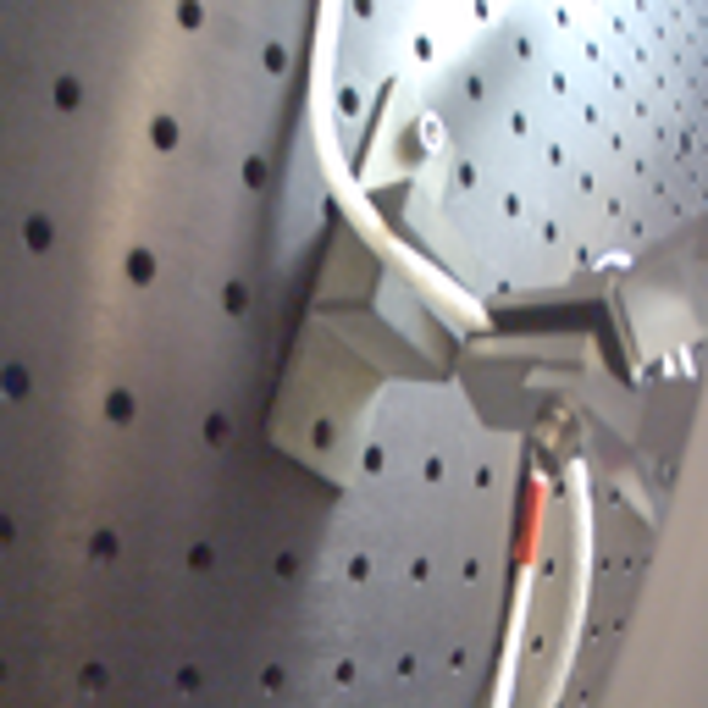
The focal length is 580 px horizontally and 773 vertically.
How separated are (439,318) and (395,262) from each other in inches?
0.76

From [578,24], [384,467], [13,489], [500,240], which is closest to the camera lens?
[13,489]

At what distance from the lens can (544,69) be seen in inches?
8.47

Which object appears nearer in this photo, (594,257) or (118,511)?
(118,511)

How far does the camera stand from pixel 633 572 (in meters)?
0.274

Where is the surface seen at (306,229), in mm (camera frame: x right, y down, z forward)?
(-14, -26, 153)

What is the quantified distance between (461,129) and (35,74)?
131mm

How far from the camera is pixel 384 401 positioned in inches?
6.71

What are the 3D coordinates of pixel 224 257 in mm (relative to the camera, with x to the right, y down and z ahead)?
(-33, -19, 139)

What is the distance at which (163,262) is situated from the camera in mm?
130

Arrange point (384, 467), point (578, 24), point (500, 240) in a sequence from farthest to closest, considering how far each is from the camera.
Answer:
1. point (578, 24)
2. point (500, 240)
3. point (384, 467)

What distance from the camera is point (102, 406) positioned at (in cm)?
12.2

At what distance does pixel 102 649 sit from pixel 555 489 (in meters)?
0.175

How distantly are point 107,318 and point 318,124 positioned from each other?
62 millimetres

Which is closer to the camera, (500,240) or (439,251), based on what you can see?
(439,251)

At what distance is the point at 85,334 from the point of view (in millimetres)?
119

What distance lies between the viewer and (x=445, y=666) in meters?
0.190

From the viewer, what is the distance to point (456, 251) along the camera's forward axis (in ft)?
0.489

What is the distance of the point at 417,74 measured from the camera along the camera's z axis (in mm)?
175

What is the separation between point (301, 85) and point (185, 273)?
51mm

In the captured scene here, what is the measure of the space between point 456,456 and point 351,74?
97 mm

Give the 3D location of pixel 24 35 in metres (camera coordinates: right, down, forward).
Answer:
(-0.074, -0.054, 0.107)
